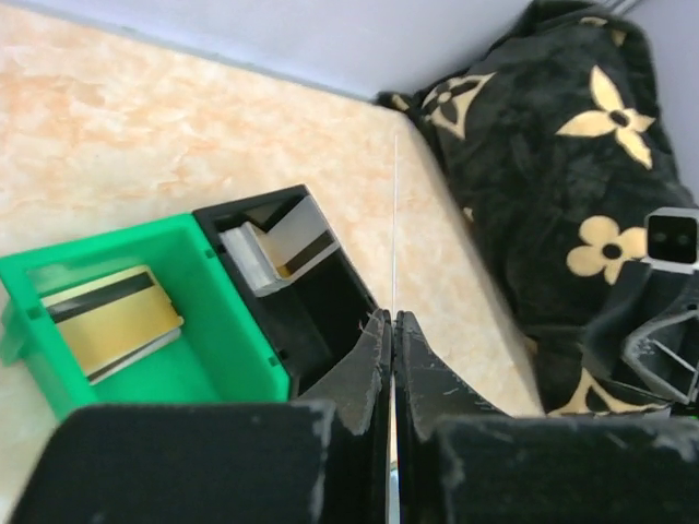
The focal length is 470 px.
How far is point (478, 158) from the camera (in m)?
0.72
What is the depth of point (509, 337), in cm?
71.5
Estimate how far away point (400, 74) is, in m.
0.75
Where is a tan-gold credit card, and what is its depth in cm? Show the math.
Position in the image: (118, 321)
Endpoints: (96, 280), (138, 358)
Span in the image = √((138 − 96)² + (358 − 280)²) = 89 px
Real span ≈ 6.1 cm
Distance from the camera = focal length × real span / span in the image = 470 × 6.1 / 89 = 32.2 cm
